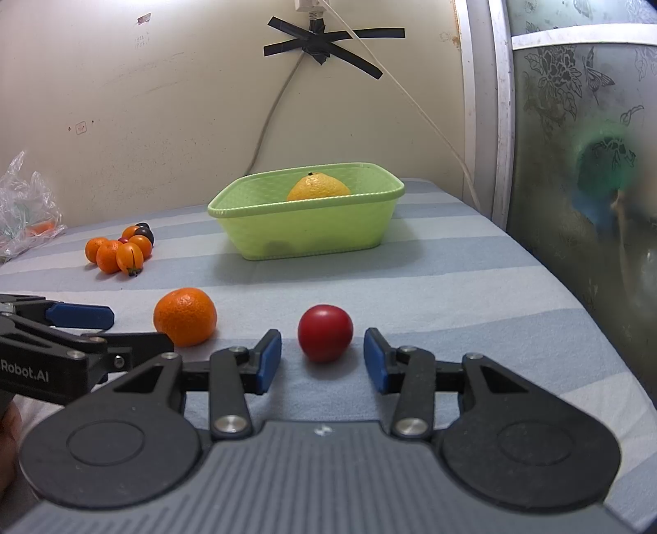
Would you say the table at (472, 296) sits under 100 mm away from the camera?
nope
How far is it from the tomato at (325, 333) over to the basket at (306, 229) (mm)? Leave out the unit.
127
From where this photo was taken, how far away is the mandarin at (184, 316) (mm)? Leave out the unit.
163
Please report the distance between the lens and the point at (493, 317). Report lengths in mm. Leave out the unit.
170
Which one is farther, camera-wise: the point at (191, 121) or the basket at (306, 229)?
point at (191, 121)
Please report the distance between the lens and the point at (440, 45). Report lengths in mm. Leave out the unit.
398
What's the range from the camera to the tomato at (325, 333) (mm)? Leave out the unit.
134
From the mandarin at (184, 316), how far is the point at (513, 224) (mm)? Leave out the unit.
513
